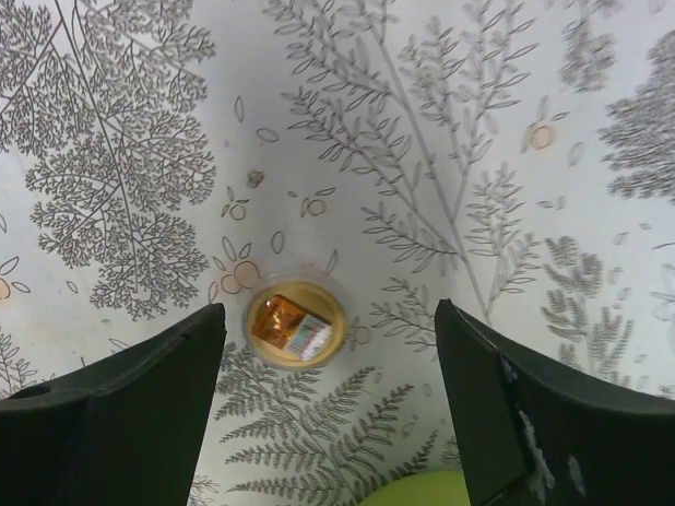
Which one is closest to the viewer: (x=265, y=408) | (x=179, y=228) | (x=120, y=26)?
(x=120, y=26)

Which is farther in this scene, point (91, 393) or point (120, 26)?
point (120, 26)

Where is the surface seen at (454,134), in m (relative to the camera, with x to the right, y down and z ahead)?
(0.041, -0.041, 0.148)

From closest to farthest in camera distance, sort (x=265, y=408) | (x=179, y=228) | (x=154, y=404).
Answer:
(x=154, y=404)
(x=179, y=228)
(x=265, y=408)

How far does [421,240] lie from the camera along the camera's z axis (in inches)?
6.36

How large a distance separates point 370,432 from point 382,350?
43 millimetres

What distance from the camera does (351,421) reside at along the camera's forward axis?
19.0cm

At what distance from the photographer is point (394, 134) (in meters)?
0.148

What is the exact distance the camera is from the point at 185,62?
137 millimetres

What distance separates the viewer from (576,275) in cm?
16.9

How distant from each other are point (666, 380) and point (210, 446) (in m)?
0.206

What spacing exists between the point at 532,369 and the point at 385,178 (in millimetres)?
86

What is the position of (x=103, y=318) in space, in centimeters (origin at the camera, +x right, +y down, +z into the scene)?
(-9.3, 2.6, 16.8)

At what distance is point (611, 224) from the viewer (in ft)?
0.531

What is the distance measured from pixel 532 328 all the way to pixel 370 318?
67mm

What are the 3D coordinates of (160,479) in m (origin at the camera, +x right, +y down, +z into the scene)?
(-0.039, 0.050, 0.093)

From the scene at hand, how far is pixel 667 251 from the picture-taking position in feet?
0.547

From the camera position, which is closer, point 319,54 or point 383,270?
point 319,54

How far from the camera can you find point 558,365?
0.299 feet

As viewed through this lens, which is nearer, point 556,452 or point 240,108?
point 556,452

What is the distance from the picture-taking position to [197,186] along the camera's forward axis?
151 millimetres

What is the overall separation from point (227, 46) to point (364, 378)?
136 millimetres

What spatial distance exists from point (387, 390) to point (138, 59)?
6.14 inches
